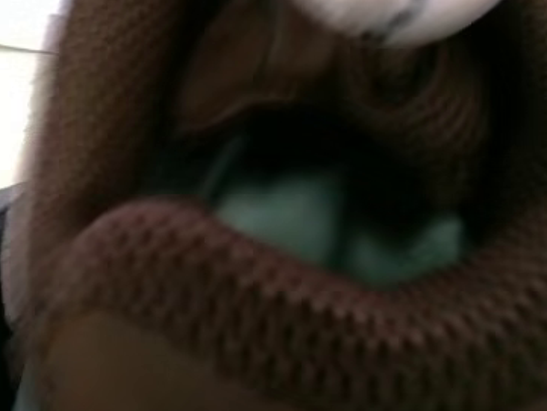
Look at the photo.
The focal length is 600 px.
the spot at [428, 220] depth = 6.5 cm
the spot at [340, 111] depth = 6.0 cm
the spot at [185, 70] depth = 6.1 cm
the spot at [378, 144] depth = 6.2 cm
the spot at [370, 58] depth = 5.6 cm
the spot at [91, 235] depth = 5.2 cm
